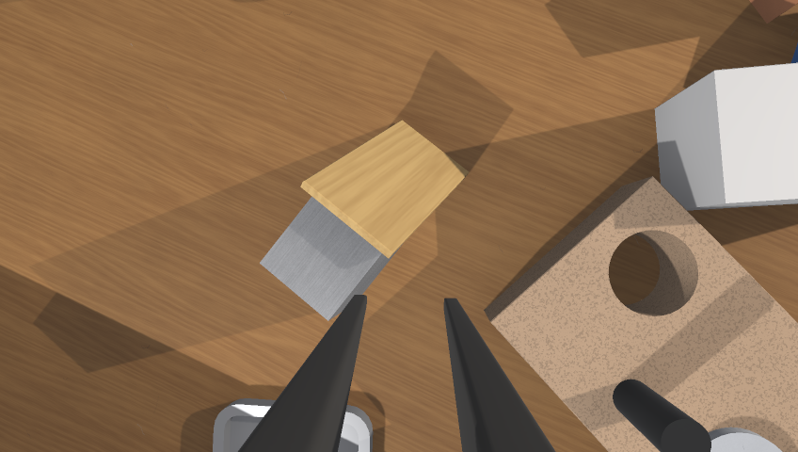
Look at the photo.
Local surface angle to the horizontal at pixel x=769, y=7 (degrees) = 90 degrees
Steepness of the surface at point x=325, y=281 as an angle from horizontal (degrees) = 0 degrees
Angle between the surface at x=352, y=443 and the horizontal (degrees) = 0 degrees
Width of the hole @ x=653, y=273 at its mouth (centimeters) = 4.7cm
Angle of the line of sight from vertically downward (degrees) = 6 degrees
